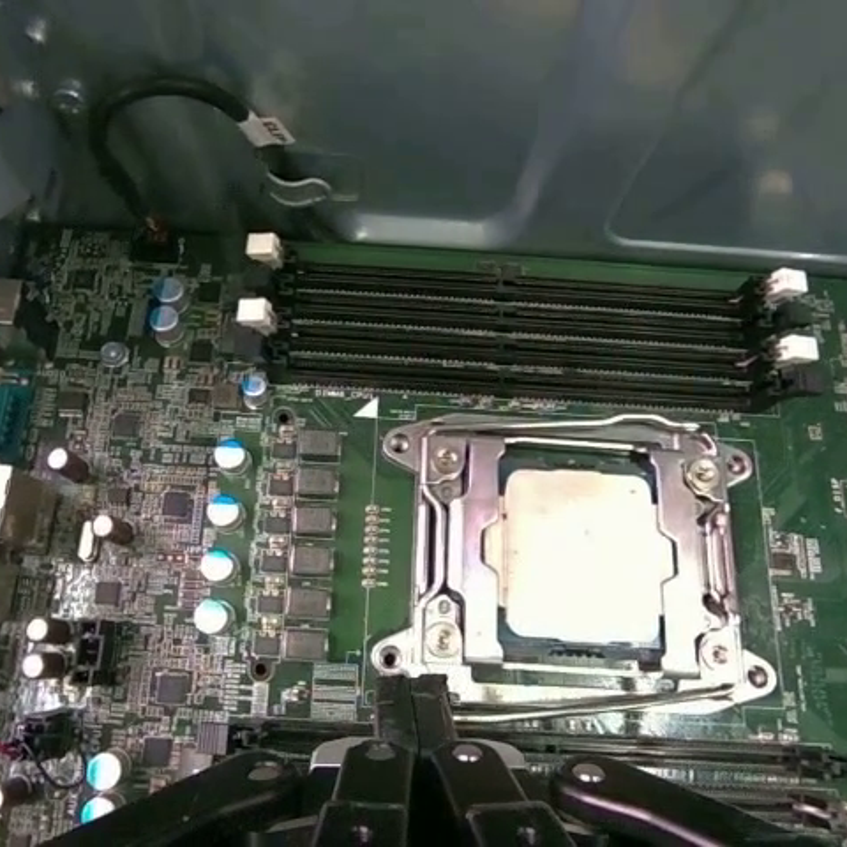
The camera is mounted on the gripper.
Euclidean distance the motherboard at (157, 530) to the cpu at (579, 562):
111 mm
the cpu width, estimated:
49 mm
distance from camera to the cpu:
180 mm
